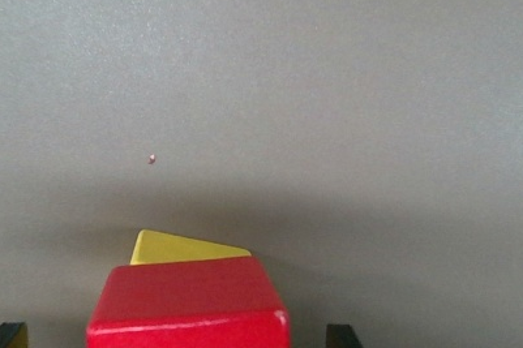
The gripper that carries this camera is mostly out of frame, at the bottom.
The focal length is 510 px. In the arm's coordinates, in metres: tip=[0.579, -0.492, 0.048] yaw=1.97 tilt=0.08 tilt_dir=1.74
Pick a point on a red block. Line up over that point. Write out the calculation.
Red block: at (189, 335)
Spot straight below the gripper: (178, 336)
Offset right in the picture ~ 0.003 m
Offset up in the picture ~ 0.018 m
Picture right, in the arm's axes = (cos(yaw), sin(yaw)) = (cos(1.97), sin(1.97)) = (-0.389, 0.921)
Picture up, in the arm's axes = (-sin(yaw), cos(yaw)) = (-0.921, -0.389)
Move = offset right * picture right + offset up * picture up = 0.003 * (-0.389, 0.921) + 0.018 * (-0.921, -0.389) = (-0.018, -0.004) m
Goal = tip + move = (0.579, -0.492) + (-0.018, -0.004) = (0.561, -0.496) m
Distance to move = sqrt((-0.018)**2 + (-0.004)**2) = 0.018 m
Lined up before the move (within 0.02 m)? 0.018 < 0.02, so yes
